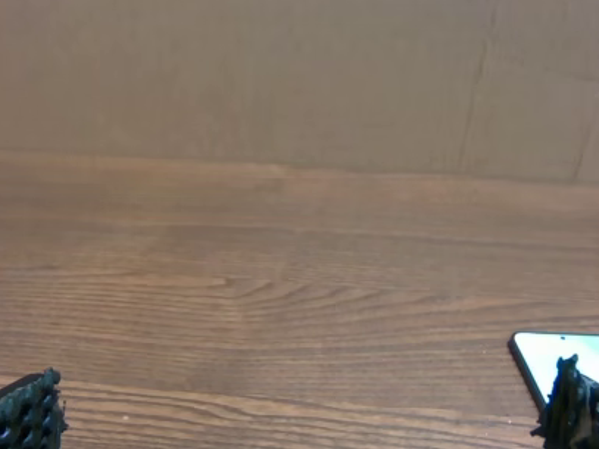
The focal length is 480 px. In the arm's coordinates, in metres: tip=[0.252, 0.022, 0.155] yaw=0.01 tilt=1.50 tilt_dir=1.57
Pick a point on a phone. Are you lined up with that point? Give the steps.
Phone: pixel (539, 348)
Going straight down, the gripper lands: below the image
Offset right in the image ~ 0.184 m
Offset up in the image ~ 0.182 m
Image right, in the arm's axes = (cos(yaw), sin(yaw)) = (cos(0.01), sin(0.01)) = (1.000, 0.010)
Image up, in the arm's axes = (-sin(yaw), cos(yaw)) = (-0.010, 1.000)
Move = offset right * image right + offset up * image up = 0.184 * (1.000, 0.010) + 0.182 * (-0.010, 1.000) = (0.182, 0.184) m
Target = tip + move = (0.252, 0.022) + (0.182, 0.184) = (0.434, 0.206) m
Distance to move = sqrt(0.182**2 + 0.184**2) = 0.259 m
Lined up (within 0.02 m)? 0.259 >= 0.02, so no
